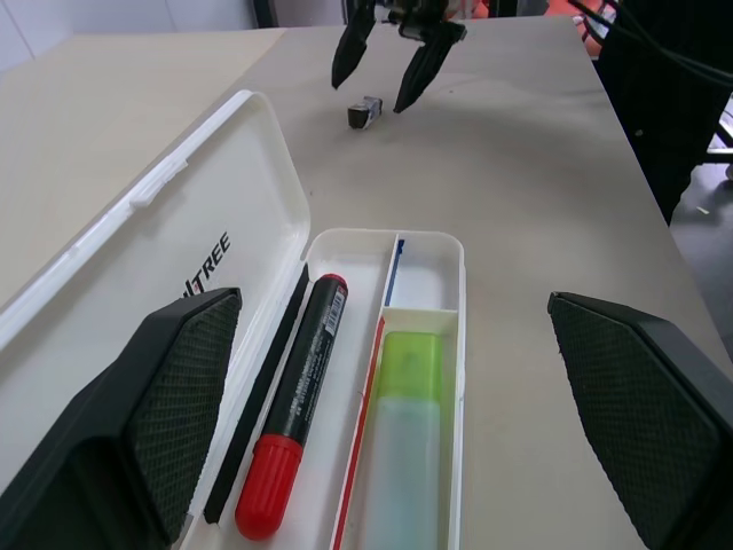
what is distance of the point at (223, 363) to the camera about 93mm
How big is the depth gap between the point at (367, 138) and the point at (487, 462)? about 194mm
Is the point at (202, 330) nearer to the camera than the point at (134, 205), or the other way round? the point at (202, 330)
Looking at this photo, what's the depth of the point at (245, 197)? about 183mm
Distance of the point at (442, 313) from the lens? about 196mm
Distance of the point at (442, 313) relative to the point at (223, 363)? about 121mm
